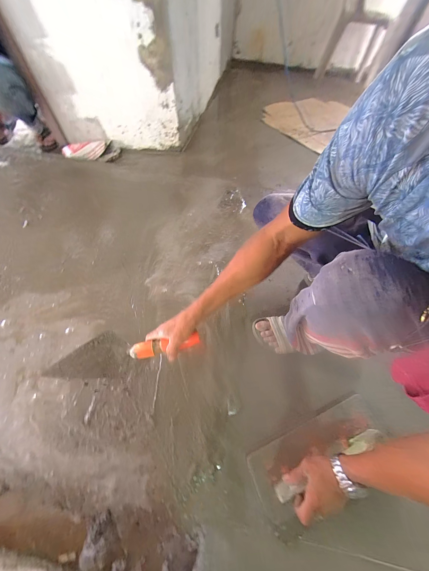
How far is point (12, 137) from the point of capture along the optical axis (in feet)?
4.320

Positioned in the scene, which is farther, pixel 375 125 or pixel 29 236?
pixel 29 236

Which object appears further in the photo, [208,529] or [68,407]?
[68,407]

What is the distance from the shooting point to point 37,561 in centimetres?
39.5

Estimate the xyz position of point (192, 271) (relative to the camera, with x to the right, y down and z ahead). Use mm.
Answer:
(-79, -50, 719)

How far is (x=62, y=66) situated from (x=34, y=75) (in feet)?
0.569

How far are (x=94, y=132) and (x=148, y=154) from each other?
1.295 ft

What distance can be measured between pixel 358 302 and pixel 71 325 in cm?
70.7

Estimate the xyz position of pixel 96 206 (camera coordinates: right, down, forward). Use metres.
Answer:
(-0.537, -0.362, 0.901)

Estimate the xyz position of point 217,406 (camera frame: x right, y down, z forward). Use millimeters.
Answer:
(7, 305, 496)

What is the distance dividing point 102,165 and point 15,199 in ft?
1.435

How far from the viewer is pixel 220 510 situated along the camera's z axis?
1.334 ft

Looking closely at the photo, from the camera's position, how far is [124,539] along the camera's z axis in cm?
40.6

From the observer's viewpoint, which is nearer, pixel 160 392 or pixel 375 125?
pixel 375 125

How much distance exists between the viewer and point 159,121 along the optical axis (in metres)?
1.053

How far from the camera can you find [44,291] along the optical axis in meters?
0.654

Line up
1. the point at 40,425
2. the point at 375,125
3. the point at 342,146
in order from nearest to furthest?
the point at 375,125 < the point at 342,146 < the point at 40,425

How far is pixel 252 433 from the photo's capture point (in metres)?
0.473

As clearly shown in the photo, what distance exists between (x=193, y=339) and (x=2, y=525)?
1.901 ft

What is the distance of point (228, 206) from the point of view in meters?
0.906

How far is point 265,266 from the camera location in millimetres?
394

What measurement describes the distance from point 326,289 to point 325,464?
39.2 cm

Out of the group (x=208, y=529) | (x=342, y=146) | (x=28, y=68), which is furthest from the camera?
(x=28, y=68)
